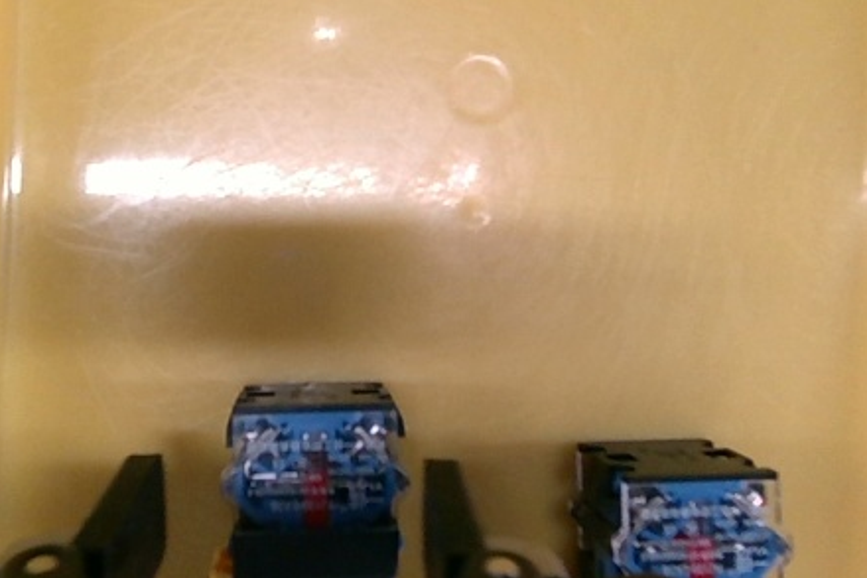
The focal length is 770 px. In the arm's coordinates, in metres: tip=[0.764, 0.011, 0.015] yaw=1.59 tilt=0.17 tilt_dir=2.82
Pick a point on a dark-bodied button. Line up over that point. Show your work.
Dark-bodied button: at (316, 486)
Where the gripper would land: (297, 499)
Gap right in the picture ≈ 0.004 m
Gap up in the picture ≈ 0.007 m
Picture right, in the arm's axes = (cos(yaw), sin(yaw)) = (cos(1.59), sin(1.59)) = (-0.019, 1.000)
Picture up, in the arm's axes = (-sin(yaw), cos(yaw)) = (-1.000, -0.019)
Move = gap right × picture right + gap up × picture up = 0.004 × (-0.019, 1.000) + 0.007 × (-1.000, -0.019) = (-0.007, 0.004) m
Goal = tip + move = (0.764, 0.011) + (-0.007, 0.004) = (0.757, 0.015) m
Length of the move = √((-0.007)² + 0.004²) = 0.008 m
Already lined up (within 0.02 m)? 0.008 < 0.02, so yes
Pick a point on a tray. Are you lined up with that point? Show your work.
Tray: at (304, 42)
Where the gripper would land: (297, 499)
Gap right in the picture ≈ 0.003 m
Gap up in the picture ≈ 0.102 m
Picture right, in the arm's axes = (cos(yaw), sin(yaw)) = (cos(1.59), sin(1.59)) = (-0.019, 1.000)
Picture up, in the arm's axes = (-sin(yaw), cos(yaw)) = (-1.000, -0.019)
Move = gap right × picture right + gap up × picture up = 0.003 × (-0.019, 1.000) + 0.102 × (-1.000, -0.019) = (-0.102, 0.001) m
Goal = tip + move = (0.764, 0.011) + (-0.102, 0.001) = (0.662, 0.012) m
Length of the move = √((-0.102)² + 0.001²) = 0.102 m
Lined up (within 0.02 m)? 0.102 ≥ 0.02, so no
